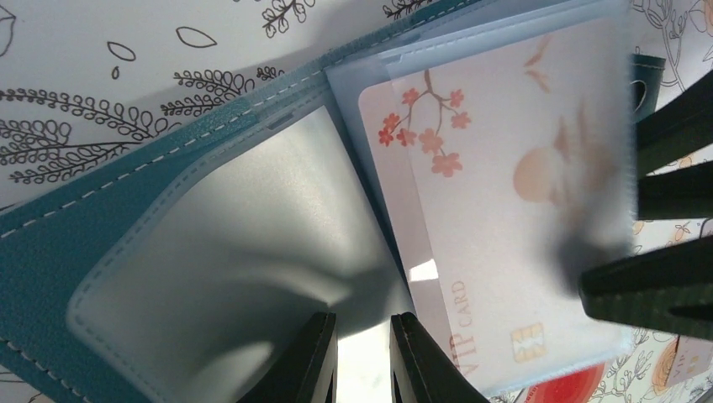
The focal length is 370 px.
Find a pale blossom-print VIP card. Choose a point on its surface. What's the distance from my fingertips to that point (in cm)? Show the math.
Where the fingertips would meet: at (365, 331), depth ~ 9.5 cm
Pale blossom-print VIP card: at (496, 128), depth ~ 7.6 cm
Forward = object depth - fingertip depth = 7.6 - 9.5 = -1.9 cm
Right of the fingertips ~ 2.7 cm
Down from the fingertips ~ -5.0 cm
Straight-line distance = sqrt(forward**2 + right**2 + down**2) = sqrt((-1.9)**2 + 2.7**2 + (-5.0)**2) = 6.0 cm
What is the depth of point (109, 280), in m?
0.07
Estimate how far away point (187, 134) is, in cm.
7.3
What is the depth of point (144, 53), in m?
0.07
